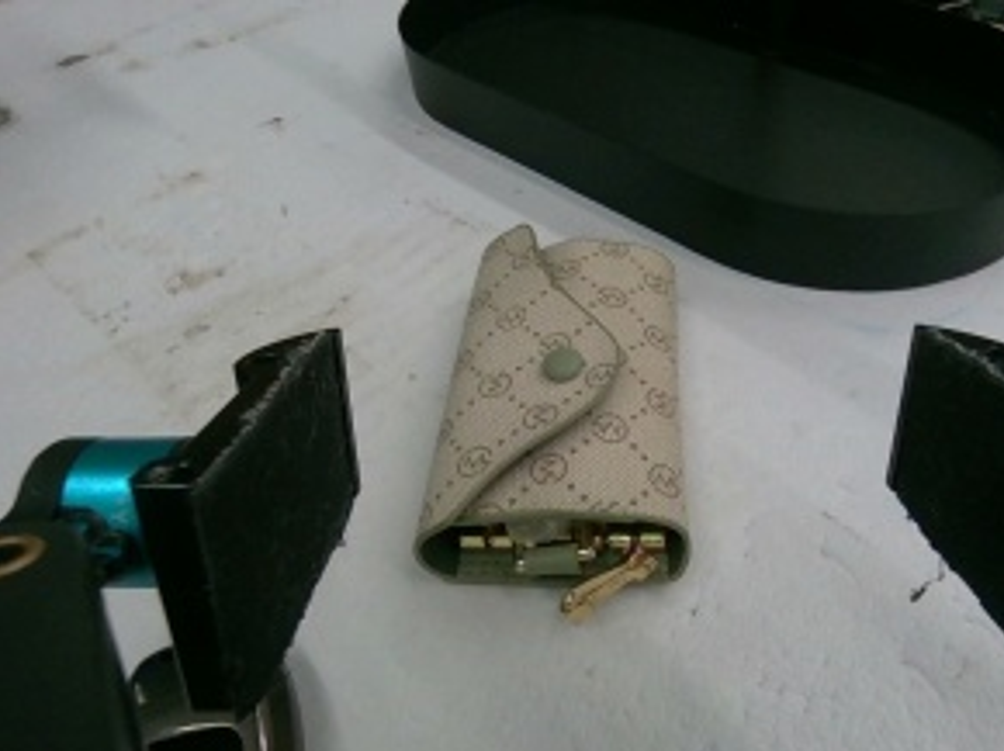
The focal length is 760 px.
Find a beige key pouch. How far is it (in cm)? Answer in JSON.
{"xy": [559, 417], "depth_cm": 17.5}
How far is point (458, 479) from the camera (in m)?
0.170
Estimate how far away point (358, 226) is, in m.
0.285
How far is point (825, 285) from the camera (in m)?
0.243
